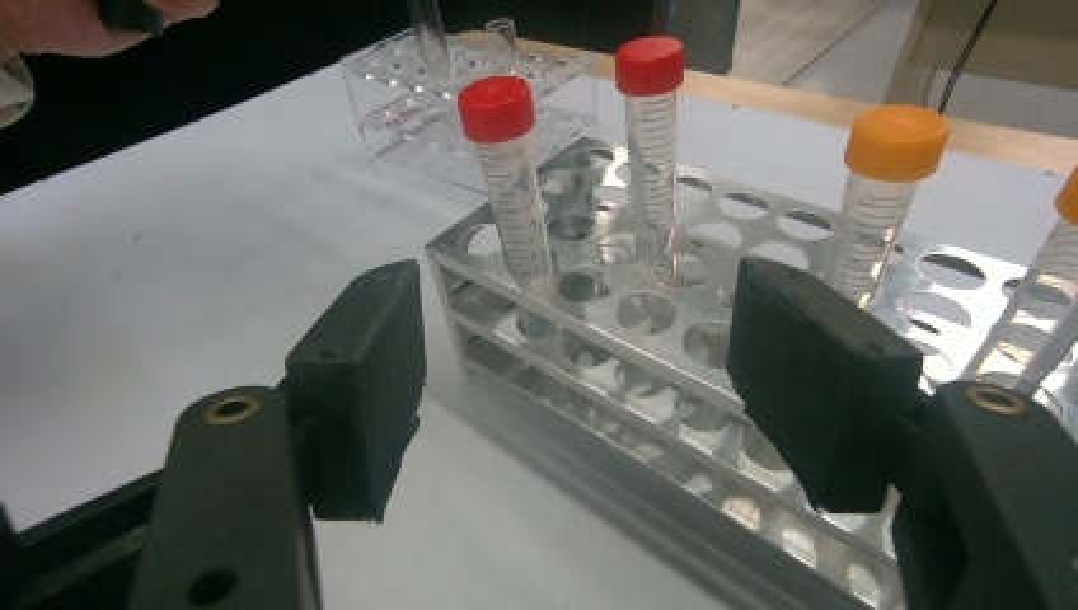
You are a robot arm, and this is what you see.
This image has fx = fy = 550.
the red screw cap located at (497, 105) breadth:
2 centimeters.
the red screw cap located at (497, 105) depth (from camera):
15 centimeters.
